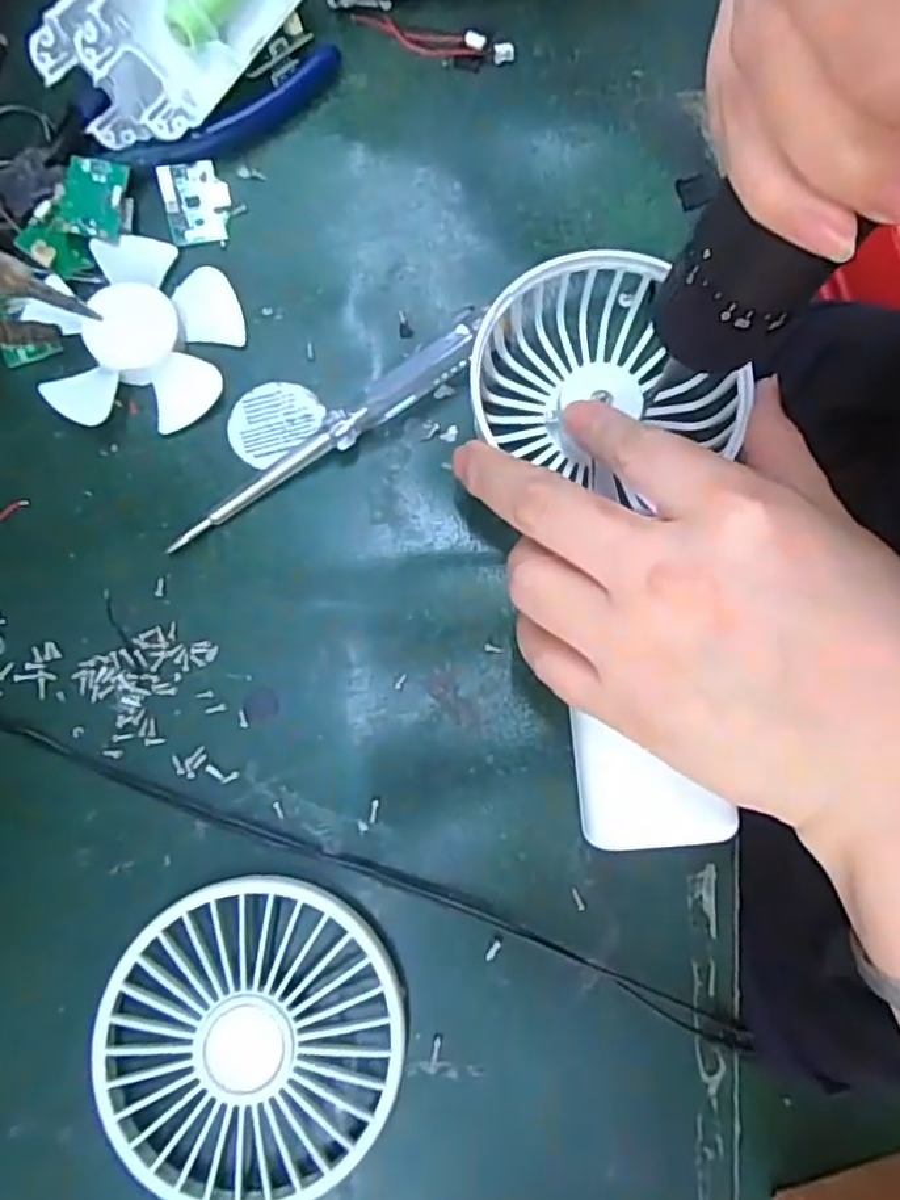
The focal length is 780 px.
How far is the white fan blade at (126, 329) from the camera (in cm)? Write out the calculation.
Edge pixels: (21, 317), (243, 317)
Real size across the view ~ 7.8 cm
Size in pixels = 243 - 21 = 222 px
Depth = focal length * real size / size in pixels = 780 * 7.8 / 222 = 27.4 cm
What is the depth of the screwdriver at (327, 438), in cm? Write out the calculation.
Edge pixels: (171, 555), (484, 313)
Real size across the view ~ 13.6 cm
Size in pixels = sqrt((484 - 171)**2 + (555 - 313)**2) = 396 px
Depth = focal length * real size / size in pixels = 780 * 13.6 / 396 = 26.8 cm
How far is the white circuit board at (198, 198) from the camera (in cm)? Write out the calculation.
Edge pixels: (198, 161), (197, 246)
Real size across the view ~ 3.1 cm
Size in pixels = sqrt((198 - 197)**2 + (246 - 161)**2) = 85 px
Depth = focal length * real size / size in pixels = 780 * 3.1 / 85 = 28.4 cm
